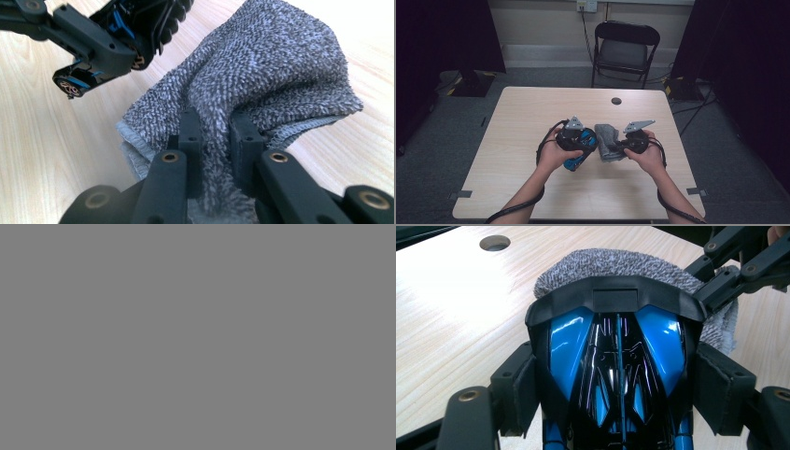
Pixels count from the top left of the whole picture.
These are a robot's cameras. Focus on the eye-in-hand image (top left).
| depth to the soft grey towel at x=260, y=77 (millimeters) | 83 |
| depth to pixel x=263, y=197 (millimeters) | 66 |
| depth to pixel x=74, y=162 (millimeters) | 220 |
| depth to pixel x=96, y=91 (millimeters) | 270 |
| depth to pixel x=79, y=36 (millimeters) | 99 |
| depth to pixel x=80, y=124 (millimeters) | 244 |
